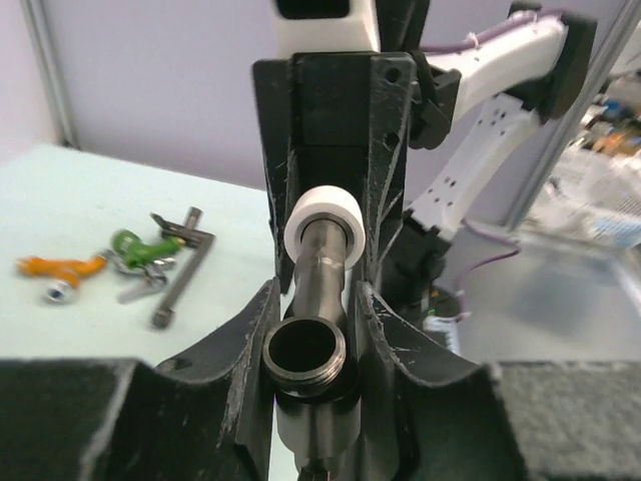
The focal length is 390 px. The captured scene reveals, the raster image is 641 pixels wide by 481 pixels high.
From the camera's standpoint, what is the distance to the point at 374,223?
0.689 feet

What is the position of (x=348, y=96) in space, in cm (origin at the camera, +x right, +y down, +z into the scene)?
(1.3, -8.1, 21.6)

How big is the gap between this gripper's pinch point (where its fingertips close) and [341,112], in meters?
0.116

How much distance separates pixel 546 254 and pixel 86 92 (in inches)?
40.61

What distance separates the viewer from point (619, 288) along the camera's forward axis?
764 mm

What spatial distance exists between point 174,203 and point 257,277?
0.824 feet

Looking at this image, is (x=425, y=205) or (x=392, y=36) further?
(x=425, y=205)

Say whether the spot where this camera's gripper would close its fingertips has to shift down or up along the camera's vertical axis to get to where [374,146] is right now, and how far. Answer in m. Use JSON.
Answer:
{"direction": "up", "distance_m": 0.070}

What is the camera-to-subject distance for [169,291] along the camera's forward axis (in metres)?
0.547

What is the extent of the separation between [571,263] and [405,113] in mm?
770

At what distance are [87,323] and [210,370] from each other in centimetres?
52.5

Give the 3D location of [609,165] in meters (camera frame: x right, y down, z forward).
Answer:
(0.744, -0.202, 1.010)

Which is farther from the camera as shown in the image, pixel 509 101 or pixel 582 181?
pixel 582 181

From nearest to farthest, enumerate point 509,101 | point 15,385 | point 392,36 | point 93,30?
point 15,385
point 392,36
point 509,101
point 93,30

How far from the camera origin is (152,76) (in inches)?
30.74

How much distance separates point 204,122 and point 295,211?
72.0 centimetres

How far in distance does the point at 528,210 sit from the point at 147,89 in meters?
0.835

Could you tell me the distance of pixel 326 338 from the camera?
0.107 meters

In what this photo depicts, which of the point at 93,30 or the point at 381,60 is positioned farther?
the point at 93,30

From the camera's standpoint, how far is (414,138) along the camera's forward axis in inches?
12.98

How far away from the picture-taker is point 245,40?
2.341 ft

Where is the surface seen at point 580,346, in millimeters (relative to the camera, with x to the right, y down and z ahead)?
(409, 164, 618)

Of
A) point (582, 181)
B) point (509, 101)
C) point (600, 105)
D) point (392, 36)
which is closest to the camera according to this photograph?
point (392, 36)

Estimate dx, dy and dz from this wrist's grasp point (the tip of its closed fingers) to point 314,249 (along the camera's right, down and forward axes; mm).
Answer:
(-2, -15, 12)

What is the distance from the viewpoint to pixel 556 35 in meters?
0.407

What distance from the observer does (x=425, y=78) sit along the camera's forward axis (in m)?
0.323

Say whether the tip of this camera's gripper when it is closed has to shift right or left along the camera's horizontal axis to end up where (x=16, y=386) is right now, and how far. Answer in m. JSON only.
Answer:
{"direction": "left", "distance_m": 0.024}
